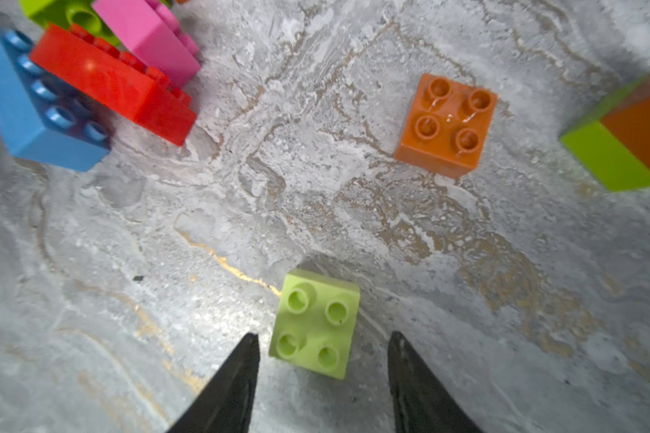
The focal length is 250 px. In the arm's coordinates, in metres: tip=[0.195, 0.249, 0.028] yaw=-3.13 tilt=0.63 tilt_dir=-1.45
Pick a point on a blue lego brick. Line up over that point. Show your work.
Blue lego brick: pixel (40, 111)
Where the gripper would land: (326, 348)
Gap right in the image ~ -0.128 m
Gap up in the image ~ 0.090 m
Image right, in the arm's axes = (cos(yaw), sin(yaw)) = (cos(-3.13), sin(-3.13)) = (-1.000, -0.012)
Image up, in the arm's axes = (-sin(yaw), cos(yaw)) = (0.012, -1.000)
Move = gap right * image right + gap up * image up = -0.128 * (-1.000, -0.012) + 0.090 * (0.012, -1.000) = (0.129, -0.088) m
Target = tip + move = (0.195, 0.249) + (0.129, -0.088) = (0.324, 0.161) m
Length of the move = sqrt(0.129**2 + (-0.088)**2) = 0.156 m
Lined up before the move (within 0.02 m)? 0.156 >= 0.02, so no
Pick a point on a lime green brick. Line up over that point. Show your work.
Lime green brick: pixel (319, 304)
Where the gripper would land: (326, 348)
Gap right in the image ~ -0.003 m
Gap up in the image ~ 0.015 m
Image right, in the arm's axes = (cos(yaw), sin(yaw)) = (cos(-3.13), sin(-3.13)) = (-1.000, -0.012)
Image up, in the arm's axes = (-sin(yaw), cos(yaw)) = (0.012, -1.000)
Move = gap right * image right + gap up * image up = -0.003 * (-1.000, -0.012) + 0.015 * (0.012, -1.000) = (0.003, -0.015) m
Target = tip + move = (0.195, 0.249) + (0.003, -0.015) = (0.198, 0.234) m
Length of the move = sqrt(0.003**2 + (-0.015)**2) = 0.015 m
Lined up before the move (within 0.02 m)? 0.015 < 0.02, so yes
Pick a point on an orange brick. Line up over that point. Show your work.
Orange brick: pixel (450, 117)
Where the gripper would land: (326, 348)
Gap right in the image ~ 0.051 m
Gap up in the image ~ 0.085 m
Image right, in the arm's axes = (cos(yaw), sin(yaw)) = (cos(-3.13), sin(-3.13)) = (-1.000, -0.012)
Image up, in the arm's axes = (-sin(yaw), cos(yaw)) = (0.012, -1.000)
Move = gap right * image right + gap up * image up = 0.051 * (-1.000, -0.012) + 0.085 * (0.012, -1.000) = (-0.050, -0.086) m
Target = tip + move = (0.195, 0.249) + (-0.050, -0.086) = (0.145, 0.163) m
Length of the move = sqrt((-0.050)**2 + (-0.086)**2) = 0.099 m
Lined up before the move (within 0.02 m)? 0.099 >= 0.02, so no
